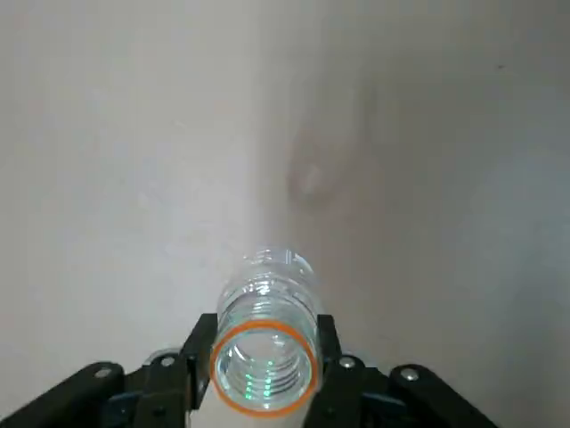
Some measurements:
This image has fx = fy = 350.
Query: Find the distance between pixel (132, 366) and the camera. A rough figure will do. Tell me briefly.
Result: Approximately 37 centimetres.
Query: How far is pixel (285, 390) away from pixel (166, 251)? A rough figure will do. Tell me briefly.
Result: 24 centimetres
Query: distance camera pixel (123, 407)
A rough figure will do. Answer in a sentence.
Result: Pixel (123, 407) sits about 10 centimetres away.
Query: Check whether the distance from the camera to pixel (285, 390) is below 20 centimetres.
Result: Yes
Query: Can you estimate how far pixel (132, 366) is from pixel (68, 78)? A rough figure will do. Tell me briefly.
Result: Roughly 29 centimetres.
